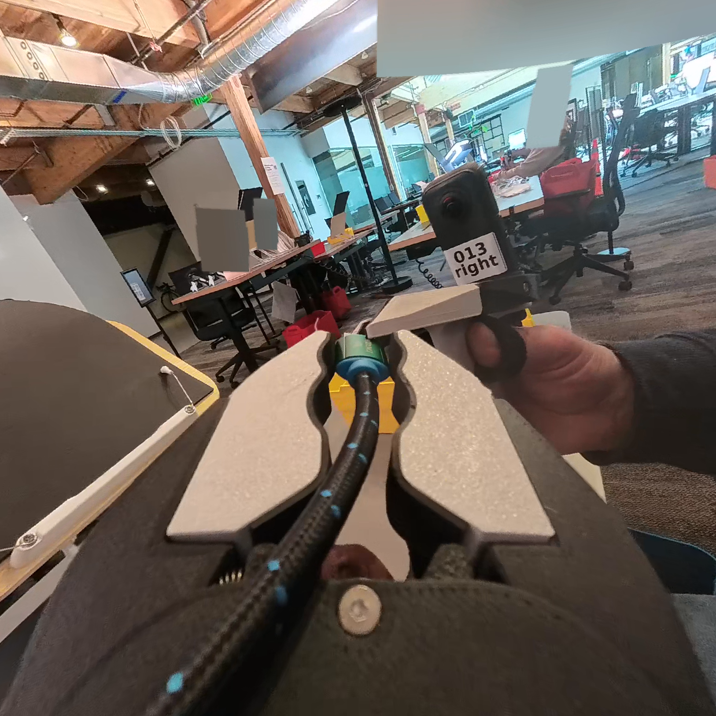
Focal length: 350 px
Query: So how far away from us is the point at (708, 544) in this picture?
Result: approximately 0.864 m
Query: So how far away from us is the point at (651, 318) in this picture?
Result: approximately 1.853 m
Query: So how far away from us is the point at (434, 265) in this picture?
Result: approximately 4.519 m
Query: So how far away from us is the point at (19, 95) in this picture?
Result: approximately 2.903 m
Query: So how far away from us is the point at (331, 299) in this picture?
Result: approximately 3.861 m
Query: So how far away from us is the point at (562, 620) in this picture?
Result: approximately 0.048 m
